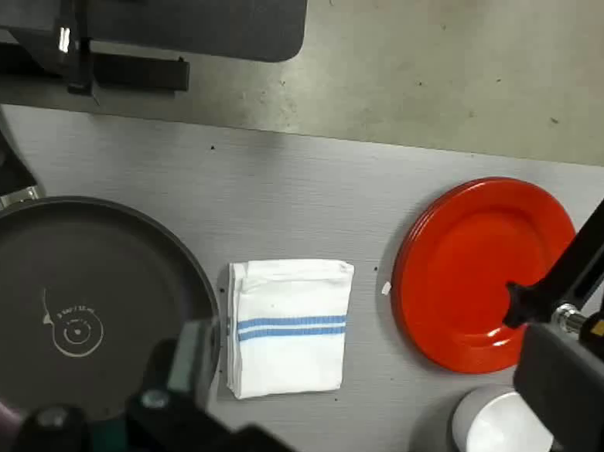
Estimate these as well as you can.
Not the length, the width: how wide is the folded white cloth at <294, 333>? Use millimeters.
145 mm
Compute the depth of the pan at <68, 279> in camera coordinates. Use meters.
0.629 m
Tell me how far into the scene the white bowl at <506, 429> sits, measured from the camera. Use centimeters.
74.9 cm
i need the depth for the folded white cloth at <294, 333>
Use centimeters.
68.4 cm
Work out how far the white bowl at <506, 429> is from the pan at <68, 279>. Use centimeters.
58.6 cm
